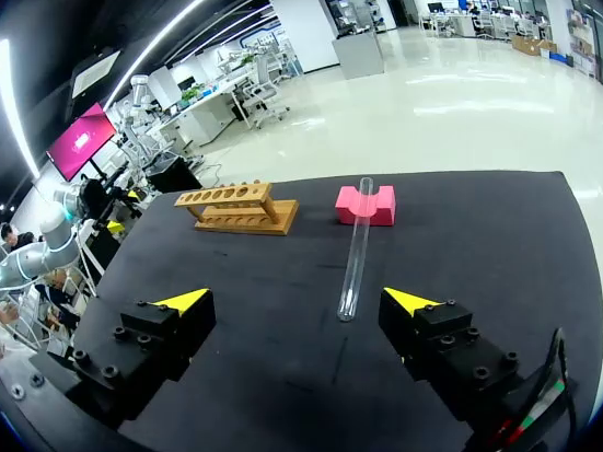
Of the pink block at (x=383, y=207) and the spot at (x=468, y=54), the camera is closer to the pink block at (x=383, y=207).
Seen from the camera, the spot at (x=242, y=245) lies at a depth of 39.5 cm.
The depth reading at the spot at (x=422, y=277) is 24.3 cm.
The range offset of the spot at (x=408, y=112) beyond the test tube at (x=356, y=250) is 165.6 cm.
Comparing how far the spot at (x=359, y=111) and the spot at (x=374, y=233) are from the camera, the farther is the spot at (x=359, y=111).
